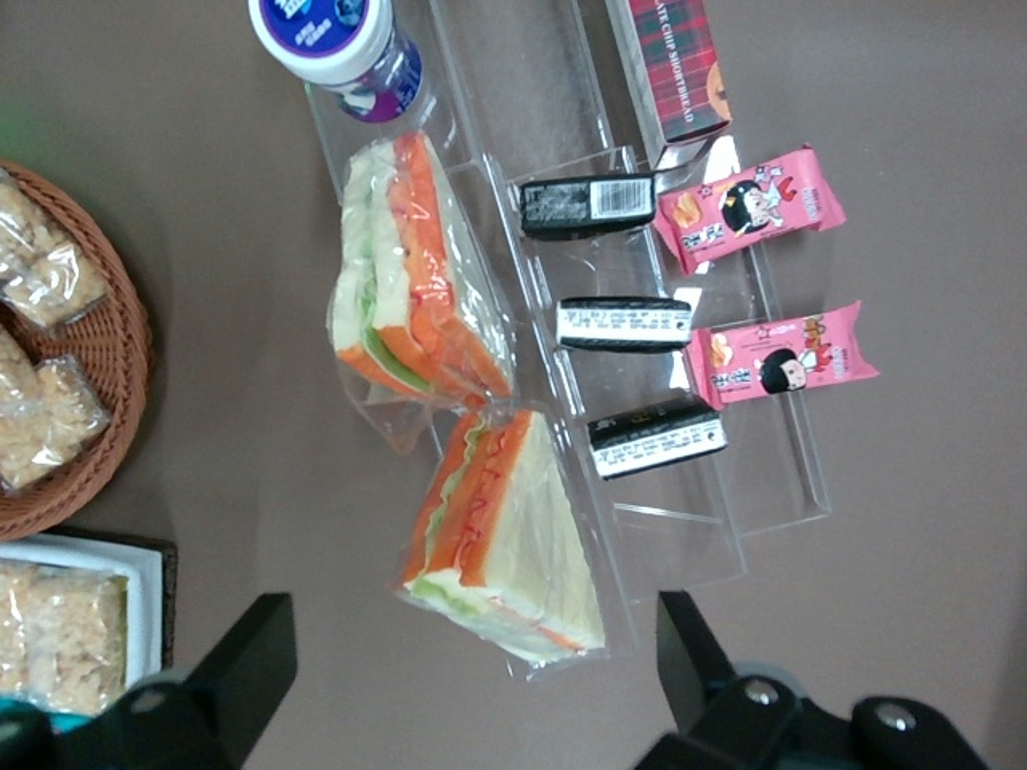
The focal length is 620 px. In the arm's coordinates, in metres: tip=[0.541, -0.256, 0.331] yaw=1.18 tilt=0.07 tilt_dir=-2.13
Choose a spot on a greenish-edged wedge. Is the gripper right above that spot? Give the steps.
Greenish-edged wedge: pixel (421, 281)
Where the gripper would land: (521, 466)
Error right in the picture ≈ -0.037 m
Error up in the picture ≈ 0.084 m
Picture right, in the arm's axes = (cos(yaw), sin(yaw)) = (cos(1.18), sin(1.18)) = (0.381, 0.925)
Picture up, in the arm's axes = (-sin(yaw), cos(yaw)) = (-0.925, 0.381)
Move = error right × picture right + error up × picture up = -0.037 × (0.381, 0.925) + 0.084 × (-0.925, 0.381) = (-0.092, -0.002) m
Target = tip + move = (0.541, -0.256) + (-0.092, -0.002) = (0.449, -0.258) m
Length of the move = √((-0.092)² + (-0.002)²) = 0.092 m
Lined up (within 0.02 m)? 0.092 ≥ 0.02, so no
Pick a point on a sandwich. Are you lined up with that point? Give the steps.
Sandwich: pixel (501, 547)
Where the gripper would land: (521, 466)
Error right in the picture ≈ -0.007 m
Error up in the picture ≈ -0.023 m
Picture right, in the arm's axes = (cos(yaw), sin(yaw)) = (cos(1.18), sin(1.18)) = (0.381, 0.925)
Picture up, in the arm's axes = (-sin(yaw), cos(yaw)) = (-0.925, 0.381)
Move = error right × picture right + error up × picture up = -0.007 × (0.381, 0.925) + (-0.023) × (-0.925, 0.381) = (0.019, -0.015) m
Target = tip + move = (0.541, -0.256) + (0.019, -0.015) = (0.560, -0.271) m
Length of the move = √(0.019² + (-0.015)²) = 0.024 m
Lined up (within 0.02 m)? 0.024 ≥ 0.02, so no
